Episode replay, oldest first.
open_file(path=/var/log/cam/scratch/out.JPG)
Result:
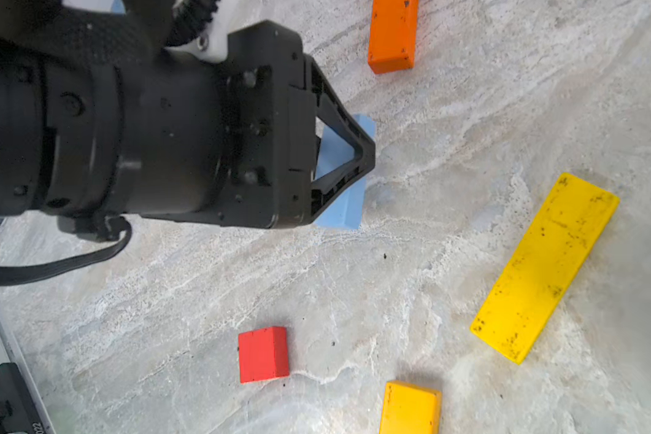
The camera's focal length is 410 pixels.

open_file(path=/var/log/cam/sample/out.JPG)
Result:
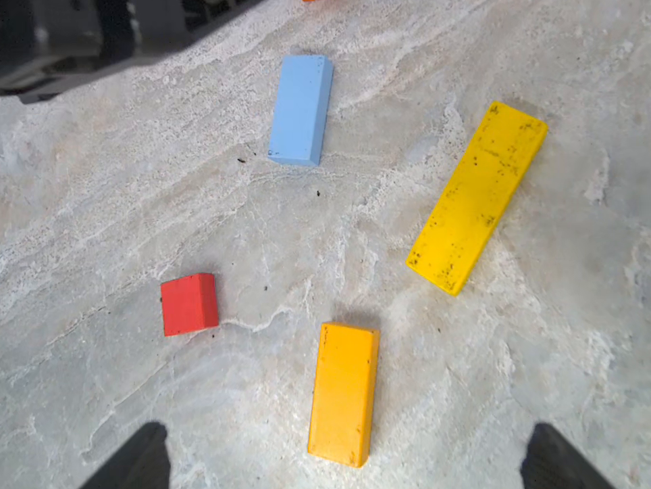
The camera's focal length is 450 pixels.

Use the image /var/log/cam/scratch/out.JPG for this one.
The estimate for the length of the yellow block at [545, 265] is 0.09 m.
